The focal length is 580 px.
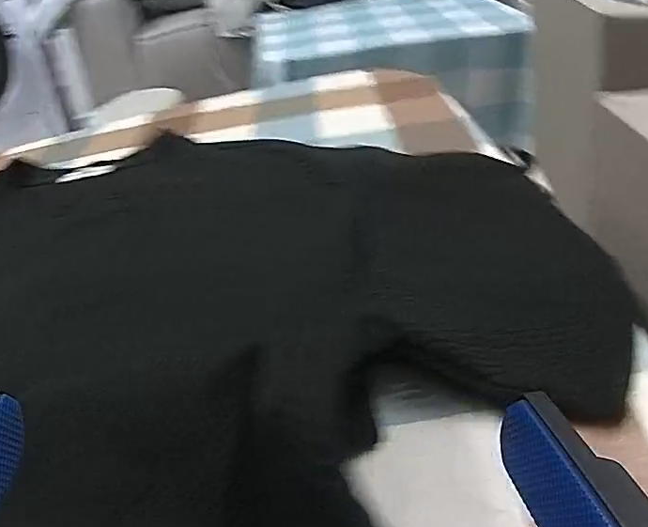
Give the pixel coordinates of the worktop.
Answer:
(330, 116)

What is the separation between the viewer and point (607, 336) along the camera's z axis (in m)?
0.275

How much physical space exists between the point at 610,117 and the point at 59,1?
1752mm

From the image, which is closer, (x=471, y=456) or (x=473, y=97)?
(x=471, y=456)

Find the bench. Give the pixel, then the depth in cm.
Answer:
(452, 493), 22.6 cm

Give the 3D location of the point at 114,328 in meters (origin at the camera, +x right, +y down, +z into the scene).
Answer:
(-0.126, 0.040, 0.328)

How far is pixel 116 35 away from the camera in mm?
1694

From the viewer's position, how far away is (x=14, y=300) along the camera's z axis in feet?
1.190

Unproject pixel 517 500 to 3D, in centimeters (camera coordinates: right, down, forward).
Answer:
(8.4, 10.0, 21.9)

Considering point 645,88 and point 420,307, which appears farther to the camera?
point 645,88

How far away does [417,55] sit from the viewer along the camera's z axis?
3.726ft

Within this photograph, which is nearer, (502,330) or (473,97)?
(502,330)

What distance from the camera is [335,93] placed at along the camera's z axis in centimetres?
63.0

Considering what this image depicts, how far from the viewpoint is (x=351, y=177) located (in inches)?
17.19

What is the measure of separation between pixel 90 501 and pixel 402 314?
0.174m

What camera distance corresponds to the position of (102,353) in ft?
1.013

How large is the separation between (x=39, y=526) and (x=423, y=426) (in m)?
0.180

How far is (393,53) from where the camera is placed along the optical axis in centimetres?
112.9

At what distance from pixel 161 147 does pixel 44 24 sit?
1.473 meters
